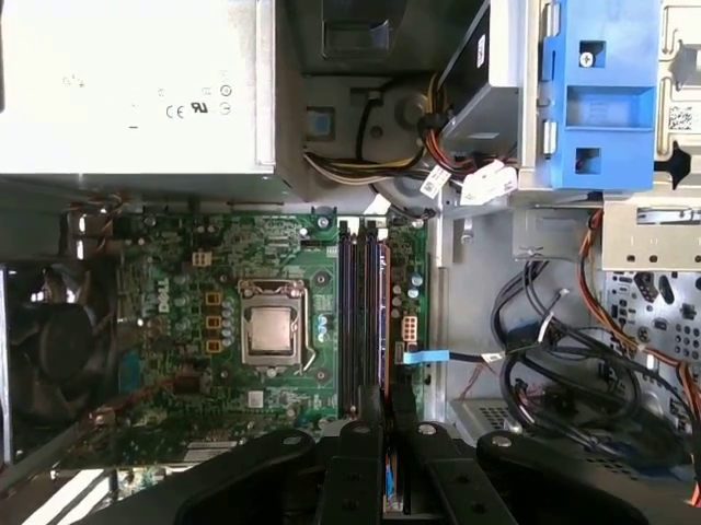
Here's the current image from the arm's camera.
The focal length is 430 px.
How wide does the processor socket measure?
0.05 m
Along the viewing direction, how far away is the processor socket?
0.33 m
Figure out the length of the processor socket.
0.07 m
